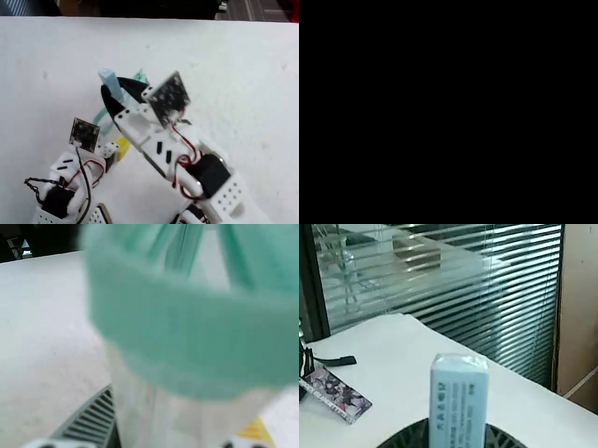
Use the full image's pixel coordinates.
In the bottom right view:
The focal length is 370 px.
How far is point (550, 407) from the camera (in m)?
0.570
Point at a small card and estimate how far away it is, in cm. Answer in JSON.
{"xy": [333, 389], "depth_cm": 57.1}
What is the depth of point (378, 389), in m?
0.607
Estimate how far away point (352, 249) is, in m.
0.784
